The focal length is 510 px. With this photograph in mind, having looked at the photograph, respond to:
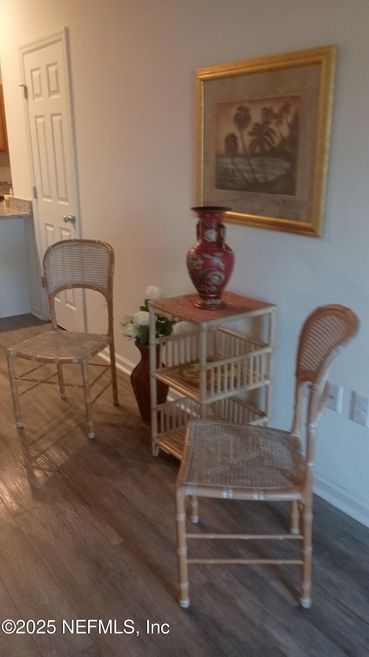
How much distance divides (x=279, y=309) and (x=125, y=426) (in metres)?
1.10

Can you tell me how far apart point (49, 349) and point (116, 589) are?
1258 millimetres

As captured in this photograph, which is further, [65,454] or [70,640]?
[65,454]

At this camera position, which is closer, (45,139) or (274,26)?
(274,26)

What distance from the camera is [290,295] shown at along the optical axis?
6.90ft

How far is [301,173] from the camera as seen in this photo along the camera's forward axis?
1.93 meters

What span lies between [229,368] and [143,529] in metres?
0.77

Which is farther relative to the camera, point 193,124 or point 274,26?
point 193,124

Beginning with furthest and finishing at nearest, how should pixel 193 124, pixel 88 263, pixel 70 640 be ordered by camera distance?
pixel 88 263
pixel 193 124
pixel 70 640

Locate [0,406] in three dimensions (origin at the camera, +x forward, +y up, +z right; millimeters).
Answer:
(2975, -451, -1072)

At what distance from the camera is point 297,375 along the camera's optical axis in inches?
66.5

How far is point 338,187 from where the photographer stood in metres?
1.84

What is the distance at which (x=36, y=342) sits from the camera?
270 cm

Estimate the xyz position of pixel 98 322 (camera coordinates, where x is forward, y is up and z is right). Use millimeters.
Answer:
(3580, 42, -600)

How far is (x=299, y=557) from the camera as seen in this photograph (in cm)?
183

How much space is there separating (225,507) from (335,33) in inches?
71.2

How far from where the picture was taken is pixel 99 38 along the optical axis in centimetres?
293

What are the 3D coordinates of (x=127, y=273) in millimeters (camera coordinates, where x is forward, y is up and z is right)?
(3162, 341, -351)

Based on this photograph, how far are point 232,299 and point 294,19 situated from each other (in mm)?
1073

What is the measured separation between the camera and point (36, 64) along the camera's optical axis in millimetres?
3623

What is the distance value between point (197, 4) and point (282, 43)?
1.95ft

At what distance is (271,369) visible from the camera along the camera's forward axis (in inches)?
86.2

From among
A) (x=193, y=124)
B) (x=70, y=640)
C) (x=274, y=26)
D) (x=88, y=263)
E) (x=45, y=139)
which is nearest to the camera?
(x=70, y=640)
